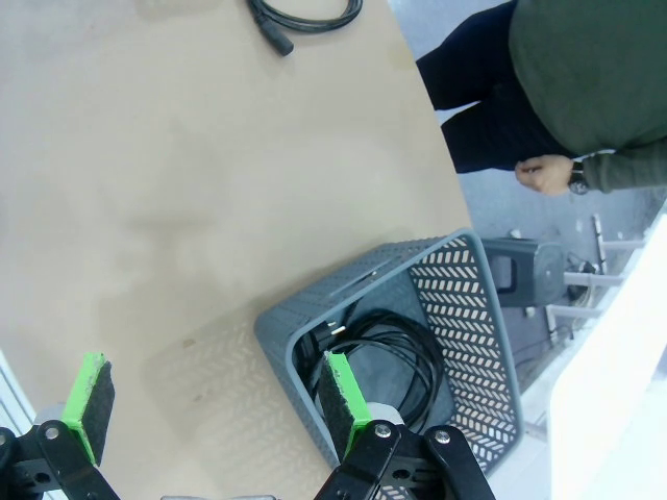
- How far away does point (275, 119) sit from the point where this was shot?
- Close to 385 millimeters.
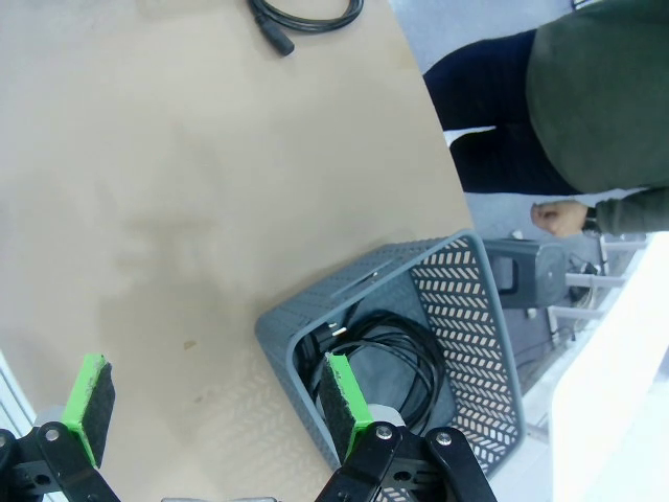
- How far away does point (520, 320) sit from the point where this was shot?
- Close to 1606 millimeters.
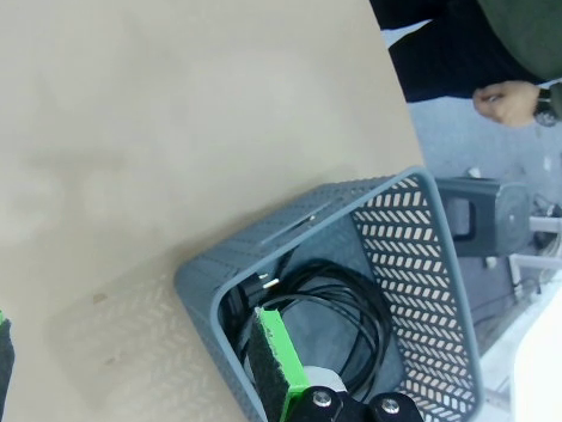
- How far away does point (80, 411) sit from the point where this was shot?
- Close to 366 millimeters.
